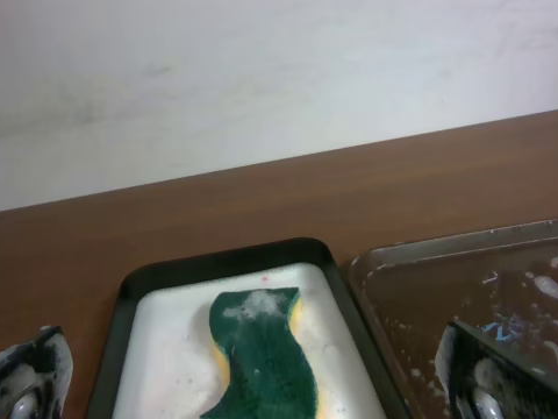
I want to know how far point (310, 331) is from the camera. Point (310, 331) is at a depth of 299 millimetres.
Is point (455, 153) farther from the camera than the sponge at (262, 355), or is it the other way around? Checking point (455, 153) against the sponge at (262, 355), the farther from the camera turns out to be point (455, 153).
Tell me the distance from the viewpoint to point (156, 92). The distance from the camera to point (156, 92) is 555 millimetres.
